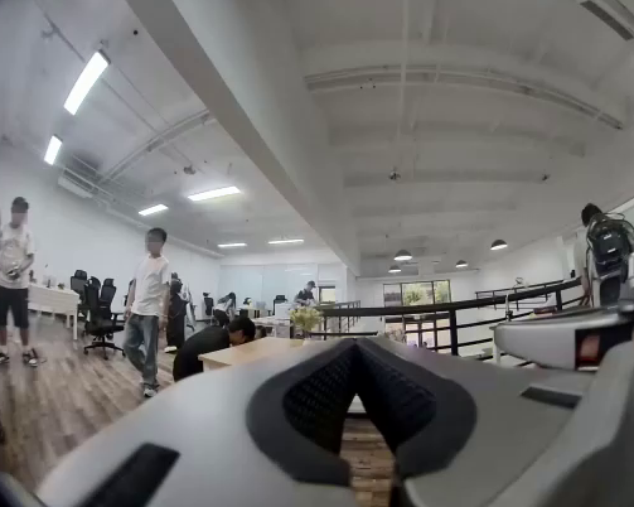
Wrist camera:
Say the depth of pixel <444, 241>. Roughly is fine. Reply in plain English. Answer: 5.8 m or so.
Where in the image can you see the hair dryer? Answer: I don't see any hair dryer in this image.
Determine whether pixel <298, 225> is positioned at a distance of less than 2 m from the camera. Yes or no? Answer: No.
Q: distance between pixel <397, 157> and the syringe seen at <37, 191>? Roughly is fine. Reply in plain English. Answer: I can't spot any syringe.
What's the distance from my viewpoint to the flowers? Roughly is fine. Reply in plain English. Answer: That's 1.0 m.
